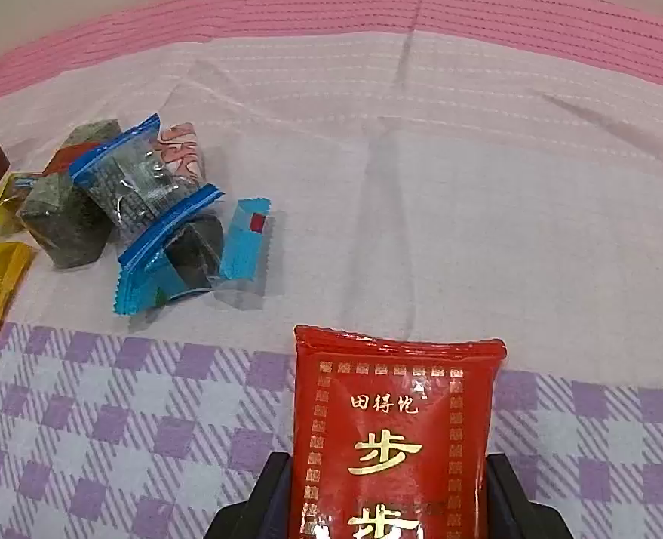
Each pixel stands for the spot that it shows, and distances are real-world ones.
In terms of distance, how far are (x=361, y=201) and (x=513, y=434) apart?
103 mm

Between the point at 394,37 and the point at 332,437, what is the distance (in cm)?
26.3

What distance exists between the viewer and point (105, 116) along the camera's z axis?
0.260m

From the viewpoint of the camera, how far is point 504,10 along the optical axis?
31.6cm

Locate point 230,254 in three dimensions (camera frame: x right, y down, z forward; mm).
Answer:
(-33, -5, 150)

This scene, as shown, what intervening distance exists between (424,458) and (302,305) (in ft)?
0.222

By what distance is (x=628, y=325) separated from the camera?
0.441 ft

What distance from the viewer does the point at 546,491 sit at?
0.346 ft

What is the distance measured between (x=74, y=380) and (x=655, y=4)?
52.7cm

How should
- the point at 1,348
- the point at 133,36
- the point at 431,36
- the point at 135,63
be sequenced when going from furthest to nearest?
the point at 133,36 → the point at 135,63 → the point at 431,36 → the point at 1,348

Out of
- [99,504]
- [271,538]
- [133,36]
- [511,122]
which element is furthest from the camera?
[133,36]

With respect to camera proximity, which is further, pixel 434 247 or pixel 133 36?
pixel 133 36

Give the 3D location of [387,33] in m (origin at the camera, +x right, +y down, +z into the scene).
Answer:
(0.032, -0.161, 0.284)

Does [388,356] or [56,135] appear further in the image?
[56,135]

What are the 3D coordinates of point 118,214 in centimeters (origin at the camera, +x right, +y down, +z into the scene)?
(-7.3, -2.1, 14.9)

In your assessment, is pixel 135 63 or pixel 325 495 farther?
pixel 135 63

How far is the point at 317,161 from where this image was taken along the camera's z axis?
19.9cm

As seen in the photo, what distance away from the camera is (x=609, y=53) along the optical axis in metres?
0.270

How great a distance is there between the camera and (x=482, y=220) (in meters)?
0.169

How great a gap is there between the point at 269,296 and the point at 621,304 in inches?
4.84

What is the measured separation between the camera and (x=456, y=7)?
31.8 centimetres

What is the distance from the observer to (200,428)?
129mm

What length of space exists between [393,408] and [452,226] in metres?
0.081
